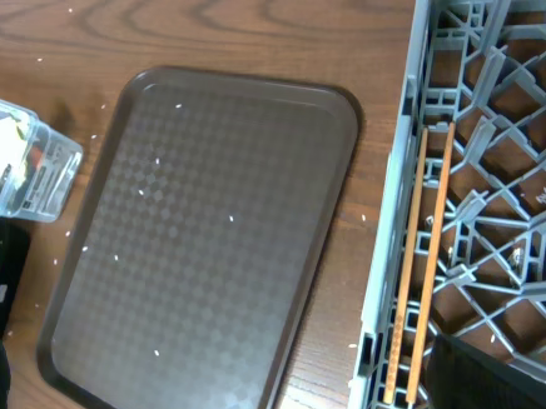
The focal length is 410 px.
### To grab the wooden stick located at x=448, y=143, do I steer left or right?
(a) right
(b) left
(a) right

### How far does the arm still need to advance before the fingertips are even with the wooden stick located at x=448, y=143?
(a) 27.6 centimetres
(b) 281.3 centimetres
(c) 129.8 centimetres
(d) 59.9 centimetres
(a) 27.6 centimetres

